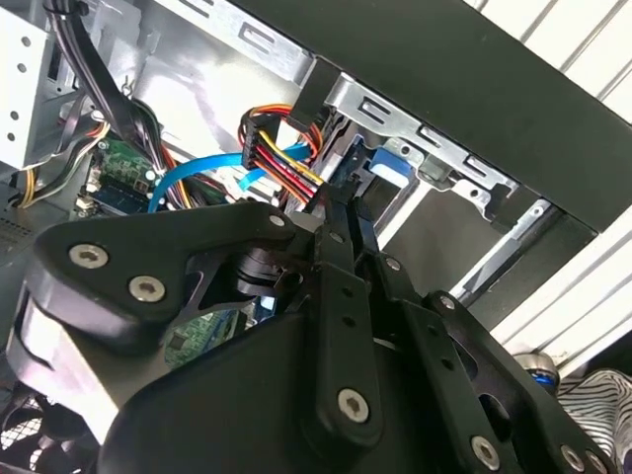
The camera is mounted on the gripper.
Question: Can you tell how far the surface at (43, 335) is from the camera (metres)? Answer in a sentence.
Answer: Along the camera's viewing axis, the surface at (43, 335) is 0.068 metres out.

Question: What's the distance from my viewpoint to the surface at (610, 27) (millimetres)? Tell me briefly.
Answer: The surface at (610, 27) sits 275 millimetres from the camera.

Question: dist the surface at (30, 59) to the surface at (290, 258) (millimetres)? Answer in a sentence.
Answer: A straight line from the surface at (30, 59) to the surface at (290, 258) would be 126 millimetres long.

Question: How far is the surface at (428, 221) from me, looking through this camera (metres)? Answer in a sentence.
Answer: The distance between the lens and the surface at (428, 221) is 0.282 metres.

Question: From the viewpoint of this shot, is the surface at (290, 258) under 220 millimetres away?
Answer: yes

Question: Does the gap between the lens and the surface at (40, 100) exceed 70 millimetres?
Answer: yes

